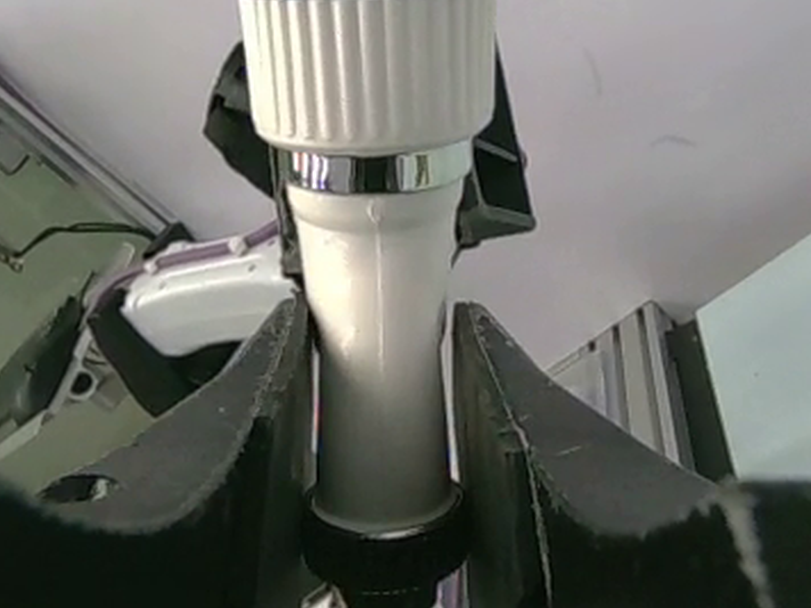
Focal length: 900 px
**What's the camera depth reading for the white fitting at (374, 251)? Tell me briefly.**
12.4 centimeters or so.

**How far do I shift left or right to line up with the white fitting at (374, 251)? Tell me briefly.**
0.2 centimeters left.

